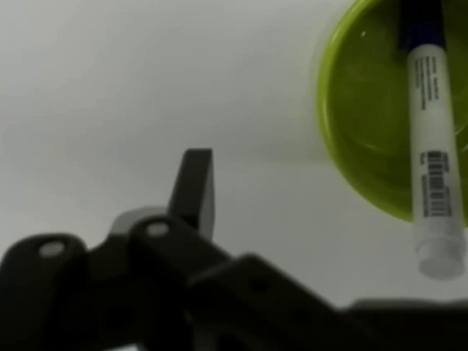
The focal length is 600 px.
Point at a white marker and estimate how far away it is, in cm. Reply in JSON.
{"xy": [440, 244], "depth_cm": 16.4}
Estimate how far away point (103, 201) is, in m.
0.294
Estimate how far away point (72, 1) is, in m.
0.285
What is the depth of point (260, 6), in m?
0.280
